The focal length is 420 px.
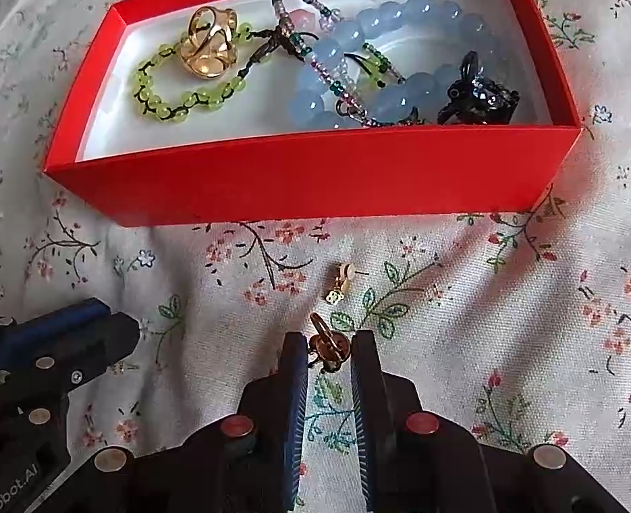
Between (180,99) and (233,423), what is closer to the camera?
(233,423)

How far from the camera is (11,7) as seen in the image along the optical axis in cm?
35.7

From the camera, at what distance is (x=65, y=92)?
220 millimetres

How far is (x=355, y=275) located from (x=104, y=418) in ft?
0.42

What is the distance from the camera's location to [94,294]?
176 millimetres

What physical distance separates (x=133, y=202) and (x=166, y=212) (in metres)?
0.01

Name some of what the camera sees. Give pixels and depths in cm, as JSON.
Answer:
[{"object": "gold earring", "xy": [326, 341], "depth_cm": 13.3}]

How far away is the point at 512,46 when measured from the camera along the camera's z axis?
12.4 cm

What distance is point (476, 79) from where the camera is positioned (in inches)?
4.31

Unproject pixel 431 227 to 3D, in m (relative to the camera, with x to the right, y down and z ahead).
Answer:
(0.044, -0.011, 0.153)

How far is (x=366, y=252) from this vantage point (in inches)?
6.12

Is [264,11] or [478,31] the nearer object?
[478,31]

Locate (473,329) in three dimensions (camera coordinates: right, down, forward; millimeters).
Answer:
(56, 26, 139)

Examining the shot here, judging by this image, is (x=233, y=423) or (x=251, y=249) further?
(x=251, y=249)

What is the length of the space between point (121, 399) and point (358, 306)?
112 mm

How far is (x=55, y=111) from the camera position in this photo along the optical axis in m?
0.22

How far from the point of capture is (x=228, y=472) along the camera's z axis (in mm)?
71

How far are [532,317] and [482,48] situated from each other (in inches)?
3.89
